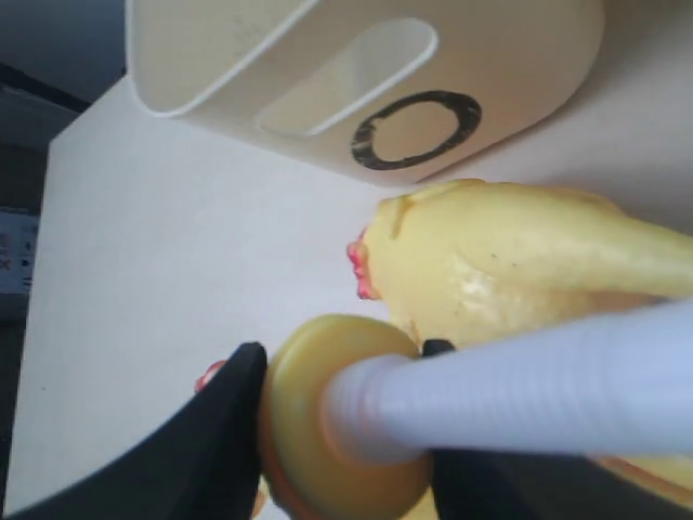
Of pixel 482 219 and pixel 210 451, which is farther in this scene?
pixel 482 219

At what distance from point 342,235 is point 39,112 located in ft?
4.57

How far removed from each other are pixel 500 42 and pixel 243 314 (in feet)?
0.88

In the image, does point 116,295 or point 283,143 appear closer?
point 283,143

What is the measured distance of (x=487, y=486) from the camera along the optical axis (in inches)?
2.74

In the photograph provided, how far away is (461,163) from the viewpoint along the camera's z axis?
0.28 meters

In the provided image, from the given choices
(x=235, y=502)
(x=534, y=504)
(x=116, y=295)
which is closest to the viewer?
(x=534, y=504)

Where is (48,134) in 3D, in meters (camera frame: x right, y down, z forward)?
(-0.830, -0.290, 1.509)

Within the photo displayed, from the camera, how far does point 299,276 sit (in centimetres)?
35.6

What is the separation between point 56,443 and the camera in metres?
0.56

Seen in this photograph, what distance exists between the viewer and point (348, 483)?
91mm

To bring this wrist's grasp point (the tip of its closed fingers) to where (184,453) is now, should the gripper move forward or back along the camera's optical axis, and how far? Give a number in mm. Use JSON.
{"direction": "back", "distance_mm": 45}

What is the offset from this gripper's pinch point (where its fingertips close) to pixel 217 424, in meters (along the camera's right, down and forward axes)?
(-0.019, -0.003, -0.038)

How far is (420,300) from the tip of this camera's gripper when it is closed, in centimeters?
10.4

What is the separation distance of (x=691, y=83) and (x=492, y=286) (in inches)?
4.89

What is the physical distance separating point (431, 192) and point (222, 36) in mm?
143

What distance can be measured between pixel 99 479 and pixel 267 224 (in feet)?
1.07

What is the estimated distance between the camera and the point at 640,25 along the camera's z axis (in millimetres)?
235

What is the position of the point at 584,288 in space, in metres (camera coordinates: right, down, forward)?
(0.069, 0.014, 0.154)

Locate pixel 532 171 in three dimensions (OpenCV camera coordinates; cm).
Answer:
(9.0, -3.2, 25.7)

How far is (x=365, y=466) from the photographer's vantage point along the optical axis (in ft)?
0.30

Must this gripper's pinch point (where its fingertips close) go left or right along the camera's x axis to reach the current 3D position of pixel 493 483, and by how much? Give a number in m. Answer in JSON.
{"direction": "right", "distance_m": 0.019}

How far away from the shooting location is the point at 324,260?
1.126ft

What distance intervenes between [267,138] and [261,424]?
0.500ft

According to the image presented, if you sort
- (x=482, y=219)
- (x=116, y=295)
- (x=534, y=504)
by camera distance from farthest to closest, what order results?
(x=116, y=295)
(x=482, y=219)
(x=534, y=504)

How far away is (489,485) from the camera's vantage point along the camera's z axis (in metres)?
0.07

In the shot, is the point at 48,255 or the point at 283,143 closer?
the point at 283,143
